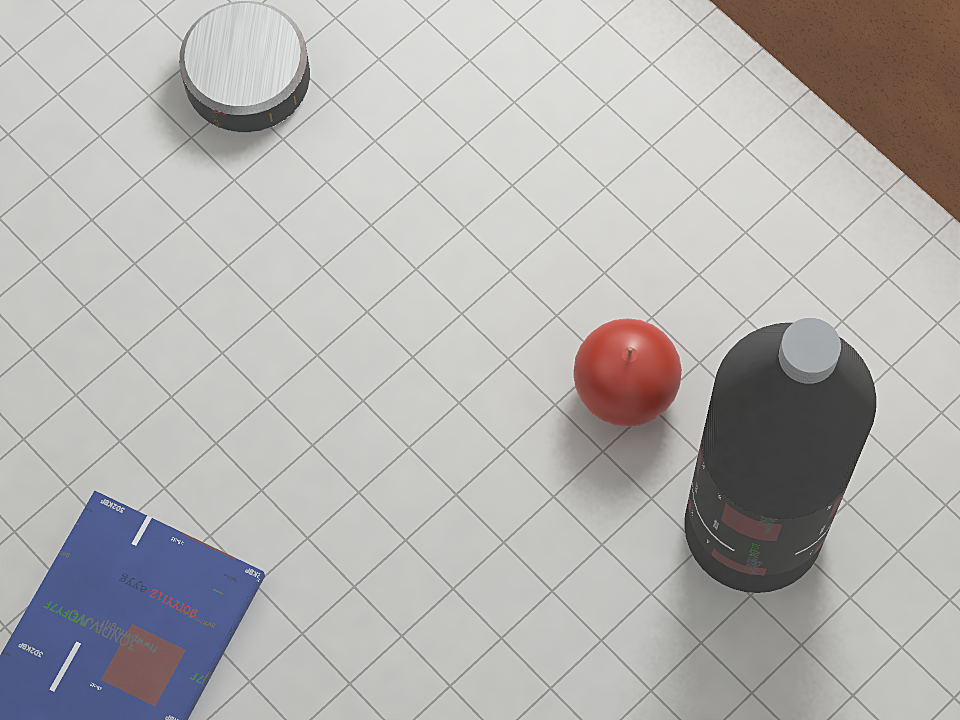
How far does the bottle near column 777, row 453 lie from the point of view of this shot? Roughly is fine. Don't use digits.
One hundred twenty-eight centimetres
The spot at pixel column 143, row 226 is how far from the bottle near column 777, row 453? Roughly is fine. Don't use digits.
Fifty-one centimetres
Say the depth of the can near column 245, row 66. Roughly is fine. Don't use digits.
One hundred sixty centimetres
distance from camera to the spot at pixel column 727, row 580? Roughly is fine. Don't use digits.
One hundred fifty centimetres
